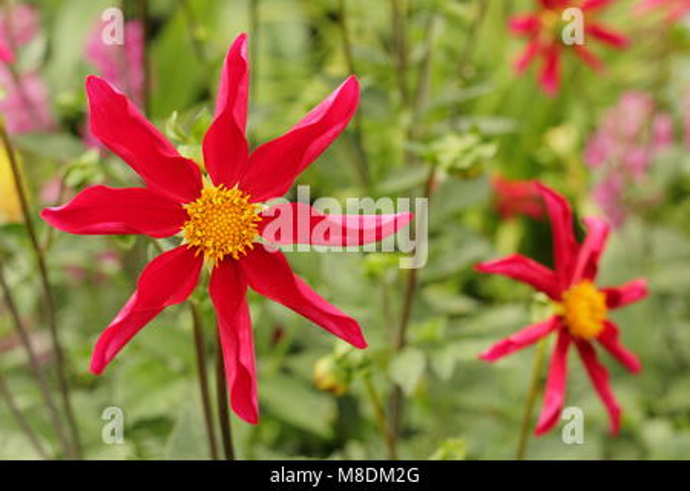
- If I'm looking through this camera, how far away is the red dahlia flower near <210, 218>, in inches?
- 14.2 inches.
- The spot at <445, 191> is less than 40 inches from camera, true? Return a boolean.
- True
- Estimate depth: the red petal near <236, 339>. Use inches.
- 13.9 inches.
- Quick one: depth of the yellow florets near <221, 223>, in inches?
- 14.2 inches.
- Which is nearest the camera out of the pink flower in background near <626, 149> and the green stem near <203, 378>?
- The green stem.
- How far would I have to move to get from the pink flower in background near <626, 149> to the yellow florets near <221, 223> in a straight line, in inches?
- 13.6 inches.
